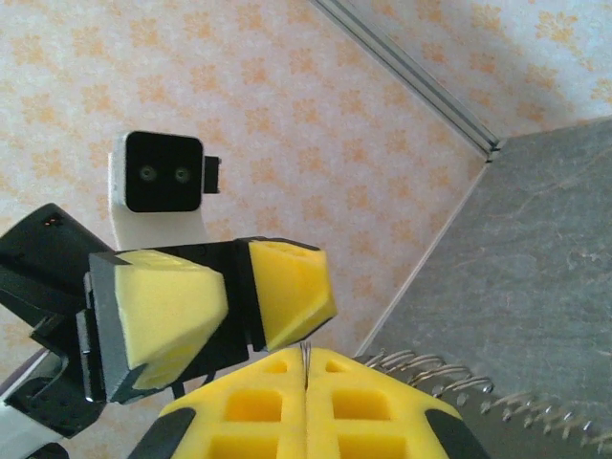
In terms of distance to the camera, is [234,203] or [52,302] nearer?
[52,302]

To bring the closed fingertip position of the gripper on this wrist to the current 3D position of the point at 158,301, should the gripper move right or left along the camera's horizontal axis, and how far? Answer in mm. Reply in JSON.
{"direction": "left", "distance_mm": 51}

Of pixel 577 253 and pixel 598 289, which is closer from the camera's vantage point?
pixel 598 289

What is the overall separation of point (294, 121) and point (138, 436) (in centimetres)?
65.6

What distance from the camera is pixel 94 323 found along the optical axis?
0.540 feet

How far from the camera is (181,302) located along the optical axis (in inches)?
4.88

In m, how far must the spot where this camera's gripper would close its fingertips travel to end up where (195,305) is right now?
0.050

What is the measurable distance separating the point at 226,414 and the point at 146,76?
72.0 centimetres

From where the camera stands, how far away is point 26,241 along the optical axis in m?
0.217

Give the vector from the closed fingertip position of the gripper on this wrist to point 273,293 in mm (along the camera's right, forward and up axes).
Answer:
(-18, 89, 3)

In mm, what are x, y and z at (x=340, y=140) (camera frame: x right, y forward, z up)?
(62, 746, 172)

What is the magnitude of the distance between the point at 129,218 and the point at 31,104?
2.015ft

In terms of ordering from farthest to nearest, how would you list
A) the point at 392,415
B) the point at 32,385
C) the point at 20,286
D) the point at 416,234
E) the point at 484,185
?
1. the point at 416,234
2. the point at 484,185
3. the point at 32,385
4. the point at 20,286
5. the point at 392,415

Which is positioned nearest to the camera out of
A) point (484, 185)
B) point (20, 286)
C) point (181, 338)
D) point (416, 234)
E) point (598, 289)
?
point (181, 338)

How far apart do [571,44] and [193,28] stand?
592mm

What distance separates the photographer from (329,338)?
31.11 inches

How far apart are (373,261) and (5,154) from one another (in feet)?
2.295

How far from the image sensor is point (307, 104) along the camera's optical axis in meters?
0.724

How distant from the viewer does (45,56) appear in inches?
24.61

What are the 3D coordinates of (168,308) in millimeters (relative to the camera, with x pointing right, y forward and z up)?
(-47, 124, -27)

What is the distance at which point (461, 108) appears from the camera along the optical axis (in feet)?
2.475

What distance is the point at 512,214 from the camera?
581 millimetres

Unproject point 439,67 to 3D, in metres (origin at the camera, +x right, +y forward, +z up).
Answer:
(0.243, 0.696, 0.298)

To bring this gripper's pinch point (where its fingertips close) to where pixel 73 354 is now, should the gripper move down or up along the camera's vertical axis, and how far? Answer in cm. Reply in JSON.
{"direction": "down", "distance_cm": 5.1}

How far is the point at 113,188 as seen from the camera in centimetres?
18.8

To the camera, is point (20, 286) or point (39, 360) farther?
point (39, 360)

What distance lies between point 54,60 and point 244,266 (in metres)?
0.656
